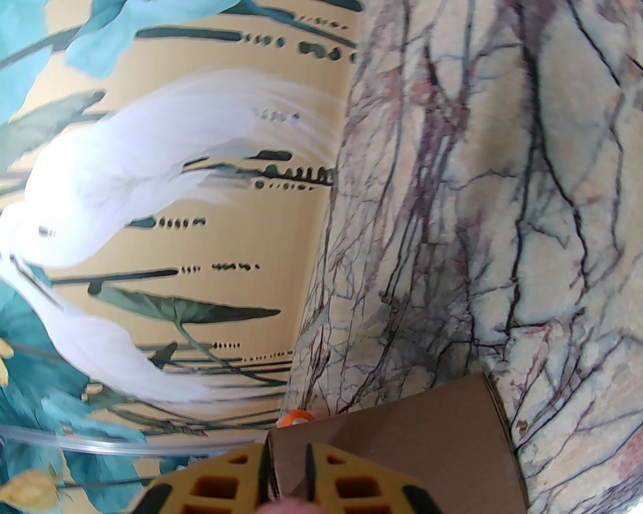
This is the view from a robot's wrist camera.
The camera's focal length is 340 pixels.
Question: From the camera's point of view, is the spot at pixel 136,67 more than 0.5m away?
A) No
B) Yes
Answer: A) No

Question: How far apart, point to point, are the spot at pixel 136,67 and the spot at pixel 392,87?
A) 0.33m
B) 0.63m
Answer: A) 0.33m

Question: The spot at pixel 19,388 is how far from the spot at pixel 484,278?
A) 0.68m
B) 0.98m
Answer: B) 0.98m

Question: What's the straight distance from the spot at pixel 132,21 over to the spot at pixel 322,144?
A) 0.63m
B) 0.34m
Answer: B) 0.34m

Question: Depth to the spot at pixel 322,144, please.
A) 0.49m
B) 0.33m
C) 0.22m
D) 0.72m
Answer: A) 0.49m

